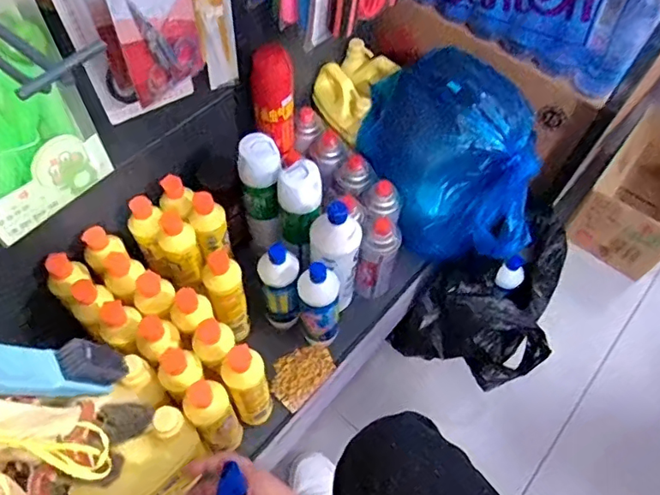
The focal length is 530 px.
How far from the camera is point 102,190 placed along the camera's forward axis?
0.751m

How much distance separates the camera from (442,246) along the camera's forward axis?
89.3 cm

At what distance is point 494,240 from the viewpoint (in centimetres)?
74.4

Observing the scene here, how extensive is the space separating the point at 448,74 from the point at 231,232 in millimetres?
427

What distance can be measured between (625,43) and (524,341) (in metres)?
0.488

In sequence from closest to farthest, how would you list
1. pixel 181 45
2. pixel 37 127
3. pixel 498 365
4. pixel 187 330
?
pixel 37 127
pixel 181 45
pixel 187 330
pixel 498 365

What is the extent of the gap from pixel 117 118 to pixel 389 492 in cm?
44.0

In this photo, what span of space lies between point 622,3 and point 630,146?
1.754ft

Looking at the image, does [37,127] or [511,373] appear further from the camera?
[511,373]

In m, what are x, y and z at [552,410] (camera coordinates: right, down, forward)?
(0.512, 0.376, 1.229)

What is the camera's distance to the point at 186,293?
691mm

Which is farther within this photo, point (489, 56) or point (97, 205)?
point (489, 56)

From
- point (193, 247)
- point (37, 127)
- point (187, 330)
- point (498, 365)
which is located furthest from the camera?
point (498, 365)

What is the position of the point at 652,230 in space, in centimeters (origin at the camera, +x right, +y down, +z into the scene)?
(62.6, -3.2, 103.5)

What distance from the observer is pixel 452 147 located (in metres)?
0.800

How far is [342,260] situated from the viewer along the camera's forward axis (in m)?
0.765

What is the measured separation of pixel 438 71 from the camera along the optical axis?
2.654 feet

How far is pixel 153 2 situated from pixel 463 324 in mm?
708

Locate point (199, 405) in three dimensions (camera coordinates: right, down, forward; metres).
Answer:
(-0.156, 0.188, 0.636)

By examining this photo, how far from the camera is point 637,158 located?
1.236 m

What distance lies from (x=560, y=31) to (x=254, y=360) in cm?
69.6

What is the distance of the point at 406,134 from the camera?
2.712 feet

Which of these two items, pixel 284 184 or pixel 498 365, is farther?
pixel 498 365
